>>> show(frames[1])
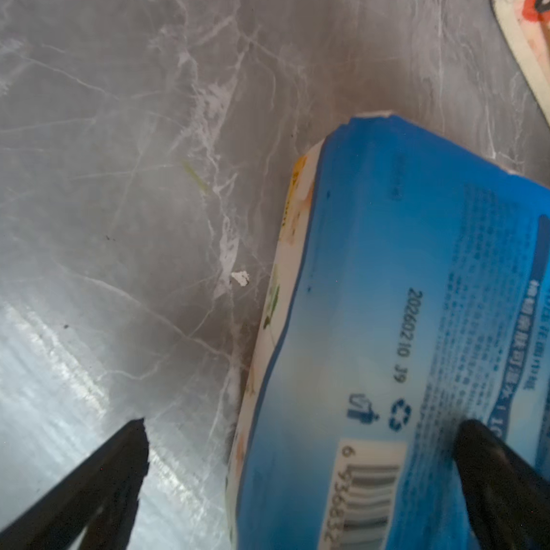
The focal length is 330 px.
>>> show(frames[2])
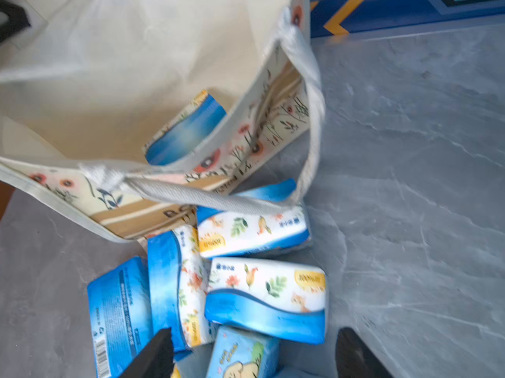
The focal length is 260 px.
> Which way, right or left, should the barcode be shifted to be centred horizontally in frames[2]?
right
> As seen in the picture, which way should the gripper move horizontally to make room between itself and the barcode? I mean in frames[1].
left
